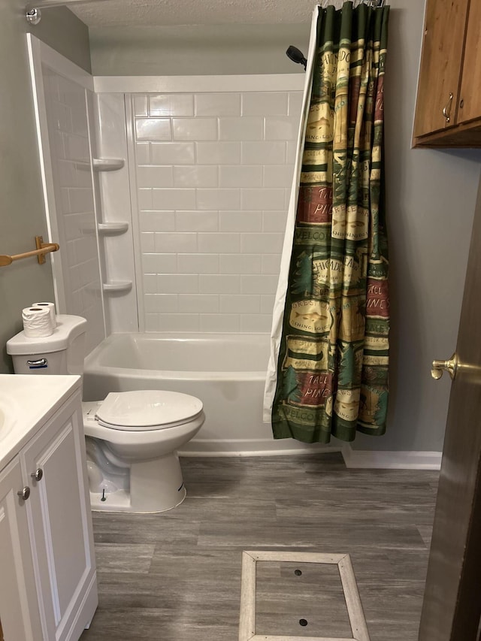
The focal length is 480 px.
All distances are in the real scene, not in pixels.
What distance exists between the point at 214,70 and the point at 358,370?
6.43 ft

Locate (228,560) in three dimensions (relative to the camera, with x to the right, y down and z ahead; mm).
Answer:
(-46, 941, 1874)

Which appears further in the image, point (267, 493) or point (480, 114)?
point (267, 493)

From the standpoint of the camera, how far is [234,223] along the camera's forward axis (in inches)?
120

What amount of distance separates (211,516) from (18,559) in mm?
1182

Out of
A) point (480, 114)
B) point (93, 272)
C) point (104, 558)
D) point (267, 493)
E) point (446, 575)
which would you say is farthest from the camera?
point (93, 272)

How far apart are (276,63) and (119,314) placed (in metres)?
1.83

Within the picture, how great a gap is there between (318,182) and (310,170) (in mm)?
59

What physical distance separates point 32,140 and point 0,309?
2.59 feet

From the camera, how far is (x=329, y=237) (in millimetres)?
2049

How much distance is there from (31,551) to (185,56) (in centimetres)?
271

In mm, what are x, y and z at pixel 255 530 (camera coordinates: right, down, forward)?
(65, 893, 2033)

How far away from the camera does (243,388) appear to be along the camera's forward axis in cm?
252

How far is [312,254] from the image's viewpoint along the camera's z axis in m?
2.08

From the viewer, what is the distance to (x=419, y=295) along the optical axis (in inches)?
88.6

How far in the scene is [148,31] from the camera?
2787 mm

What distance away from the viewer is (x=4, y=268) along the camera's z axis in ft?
6.23

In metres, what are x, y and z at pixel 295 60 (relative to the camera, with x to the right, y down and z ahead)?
(0.25, -1.15, 2.12)

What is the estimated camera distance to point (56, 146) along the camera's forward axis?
2373mm

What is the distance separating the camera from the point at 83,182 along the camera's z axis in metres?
2.74

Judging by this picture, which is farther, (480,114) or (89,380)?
(89,380)

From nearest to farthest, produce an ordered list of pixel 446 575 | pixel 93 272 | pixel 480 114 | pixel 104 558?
pixel 446 575, pixel 480 114, pixel 104 558, pixel 93 272
